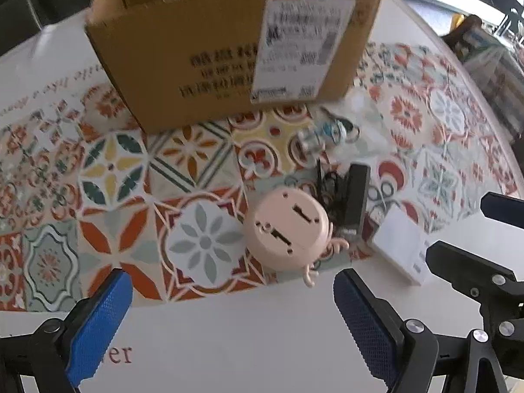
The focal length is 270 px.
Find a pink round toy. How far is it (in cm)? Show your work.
Position in the image: (288, 235)
Edge pixels: (248, 209), (325, 251)
Size in pixels = √((325 − 248)² + (251 − 209)²) = 88 px
Real size ≈ 6.8 cm
Distance from the camera = focal length × real size ÷ size in pixels = 270 × 6.8 ÷ 88 = 20.9 cm
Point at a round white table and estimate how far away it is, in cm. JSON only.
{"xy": [236, 380], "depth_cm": 19.0}
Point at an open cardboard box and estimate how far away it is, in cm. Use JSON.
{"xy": [236, 34], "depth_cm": 16.8}
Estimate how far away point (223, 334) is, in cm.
20.4
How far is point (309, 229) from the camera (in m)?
0.195
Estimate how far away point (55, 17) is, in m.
0.988
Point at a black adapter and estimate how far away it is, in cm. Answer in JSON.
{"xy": [355, 198], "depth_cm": 20.9}
